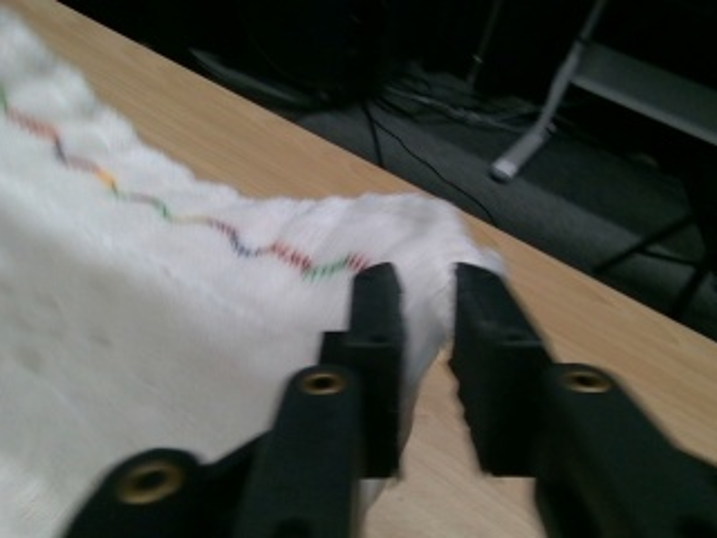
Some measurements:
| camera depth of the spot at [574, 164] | 73.2in |
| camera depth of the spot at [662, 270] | 57.5in |
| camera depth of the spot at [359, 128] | 68.7in |
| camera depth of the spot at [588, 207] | 65.7in |
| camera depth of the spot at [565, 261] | 57.3in |
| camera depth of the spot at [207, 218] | 6.9in |
